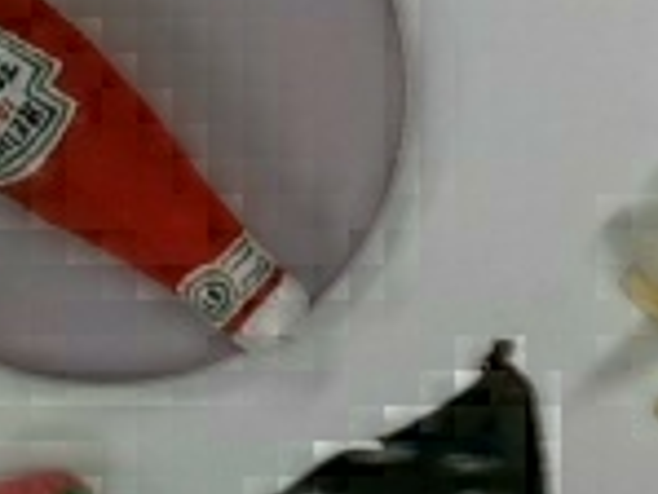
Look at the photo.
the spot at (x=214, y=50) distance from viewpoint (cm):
59.3
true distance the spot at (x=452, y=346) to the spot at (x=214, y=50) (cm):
16.4
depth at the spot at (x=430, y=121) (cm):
58.8
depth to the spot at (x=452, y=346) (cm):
58.6
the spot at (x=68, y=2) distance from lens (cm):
59.3
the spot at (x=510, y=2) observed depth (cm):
58.2
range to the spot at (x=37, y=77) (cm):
53.4
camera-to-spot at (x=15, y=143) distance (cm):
53.5
